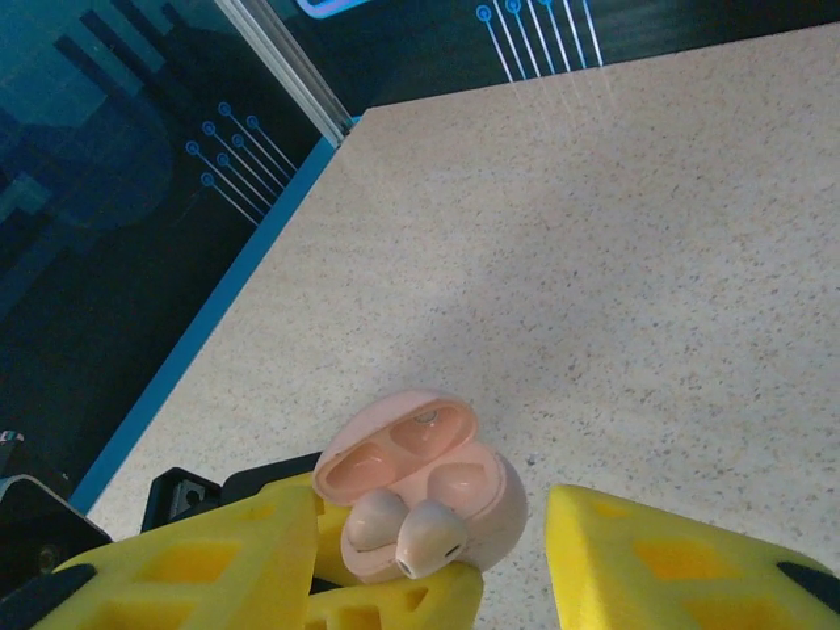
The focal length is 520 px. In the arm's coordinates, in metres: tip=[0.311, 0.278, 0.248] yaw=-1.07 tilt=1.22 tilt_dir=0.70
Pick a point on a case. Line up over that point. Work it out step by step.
Case: at (492, 504)
Spot straight below the gripper: below the picture
Gap right in the picture: about 0.000 m
Gap up in the picture: about 0.011 m
Picture right, in the arm's axes = (cos(yaw), sin(yaw)) = (cos(-1.07), sin(-1.07)) = (0.480, -0.877)
Picture up, in the arm's axes = (-sin(yaw), cos(yaw)) = (0.877, 0.480)
Move = gap right * picture right + gap up * picture up = 0.000 * (0.480, -0.877) + 0.011 * (0.877, 0.480) = (0.010, 0.005) m
New position = tip + move = (0.311, 0.278) + (0.010, 0.005) = (0.321, 0.283) m
Length of the move = sqrt(0.010^2 + 0.005^2) = 0.011 m
Lined up before moving (within 0.02 m)? 0.011 < 0.02, so yes
